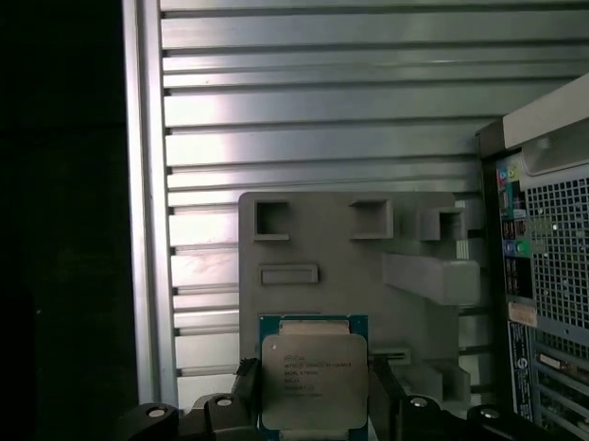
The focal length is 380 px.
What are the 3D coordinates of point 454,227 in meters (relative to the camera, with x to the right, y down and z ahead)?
(0.149, 0.006, 0.350)

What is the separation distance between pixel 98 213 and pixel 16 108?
417 millimetres

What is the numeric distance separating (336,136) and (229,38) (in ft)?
0.483

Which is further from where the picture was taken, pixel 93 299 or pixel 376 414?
pixel 93 299

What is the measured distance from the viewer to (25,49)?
116.2cm

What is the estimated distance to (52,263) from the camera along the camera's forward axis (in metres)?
1.150

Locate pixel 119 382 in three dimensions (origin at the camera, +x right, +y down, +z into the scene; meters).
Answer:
(-0.542, 0.504, 1.140)

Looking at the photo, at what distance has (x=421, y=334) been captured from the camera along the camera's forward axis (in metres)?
0.371

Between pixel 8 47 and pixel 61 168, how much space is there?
0.416m

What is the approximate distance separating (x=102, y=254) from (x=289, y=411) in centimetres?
117.4

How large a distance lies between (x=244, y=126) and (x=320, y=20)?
0.446 ft

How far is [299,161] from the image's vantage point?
37.9 cm

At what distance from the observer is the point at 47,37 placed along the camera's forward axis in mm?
1167

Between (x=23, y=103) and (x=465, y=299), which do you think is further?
(x=23, y=103)

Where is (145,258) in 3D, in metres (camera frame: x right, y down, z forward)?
(-0.146, 0.037, 0.363)

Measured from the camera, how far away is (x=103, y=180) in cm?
116.5

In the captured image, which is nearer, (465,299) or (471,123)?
(465,299)

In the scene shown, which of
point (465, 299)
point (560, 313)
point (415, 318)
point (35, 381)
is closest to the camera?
point (465, 299)

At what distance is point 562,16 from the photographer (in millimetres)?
403

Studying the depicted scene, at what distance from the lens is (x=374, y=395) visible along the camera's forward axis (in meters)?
0.136

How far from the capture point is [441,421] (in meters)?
0.101

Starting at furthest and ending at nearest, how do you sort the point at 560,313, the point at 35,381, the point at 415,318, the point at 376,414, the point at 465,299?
the point at 35,381
the point at 415,318
the point at 560,313
the point at 465,299
the point at 376,414

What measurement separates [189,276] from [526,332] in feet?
1.084
